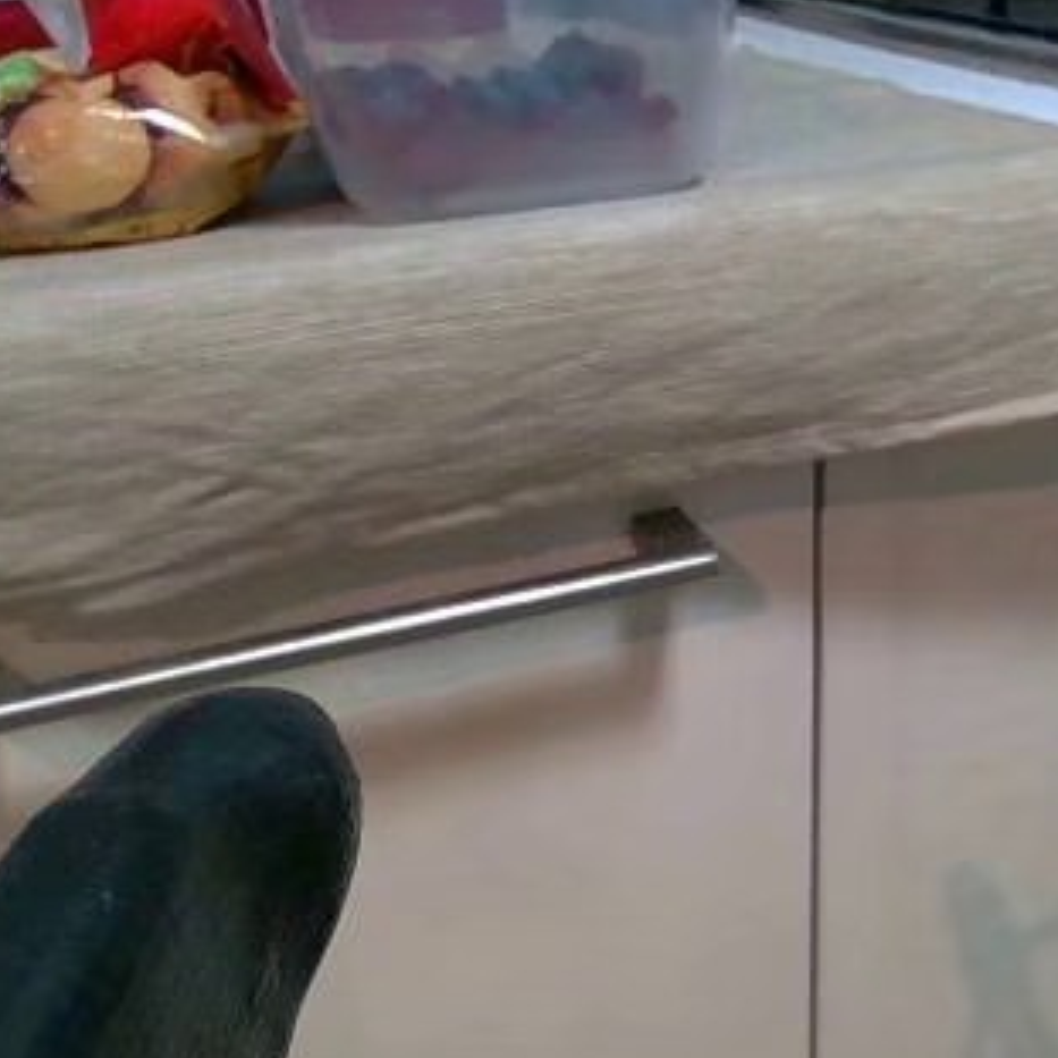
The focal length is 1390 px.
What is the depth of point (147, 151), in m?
0.332
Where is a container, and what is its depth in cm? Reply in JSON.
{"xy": [522, 76], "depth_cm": 33.6}
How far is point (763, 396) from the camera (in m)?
0.357
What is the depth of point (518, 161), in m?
0.348
